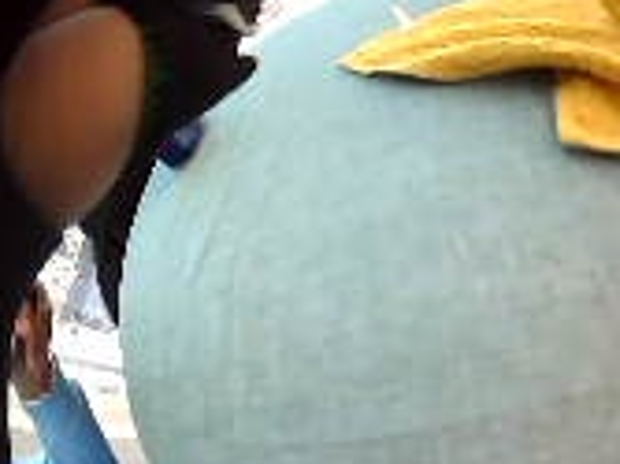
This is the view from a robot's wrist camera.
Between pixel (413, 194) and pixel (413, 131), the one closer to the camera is pixel (413, 194).
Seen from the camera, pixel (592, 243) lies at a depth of 9.3 cm.
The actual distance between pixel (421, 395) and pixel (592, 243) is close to 10.4 cm.
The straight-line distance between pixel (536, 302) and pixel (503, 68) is 16.2 cm.
